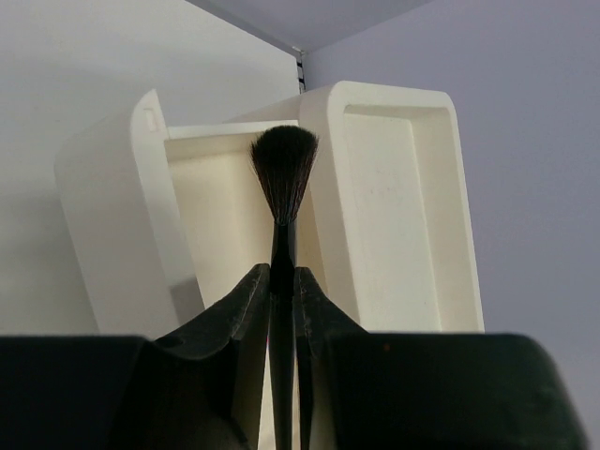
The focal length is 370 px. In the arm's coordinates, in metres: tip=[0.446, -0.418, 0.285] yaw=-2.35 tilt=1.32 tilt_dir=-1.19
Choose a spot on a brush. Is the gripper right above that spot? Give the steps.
Brush: pixel (284, 152)
Going straight down, the gripper lands at: (23, 287)
Gap right in the picture ~ -0.027 m (measured in the arm's xy plane; from this camera angle, the point appears right of the landing spot)
Gap up in the picture ~ 0.038 m
Picture right, in the arm's axes = (cos(yaw), sin(yaw)) = (cos(-2.35), sin(-2.35)) = (-0.703, -0.711)
Picture up, in the arm's axes = (-sin(yaw), cos(yaw)) = (0.711, -0.703)
Move = gap right * picture right + gap up * picture up = -0.027 * (-0.703, -0.711) + 0.038 * (0.711, -0.703) = (0.046, -0.008) m
Target = tip + move = (0.446, -0.418) + (0.046, -0.008) = (0.492, -0.426) m
Distance to move = sqrt(0.046**2 + (-0.008)**2) = 0.047 m
Lined up (within 0.02 m)? 0.047 >= 0.02, so no
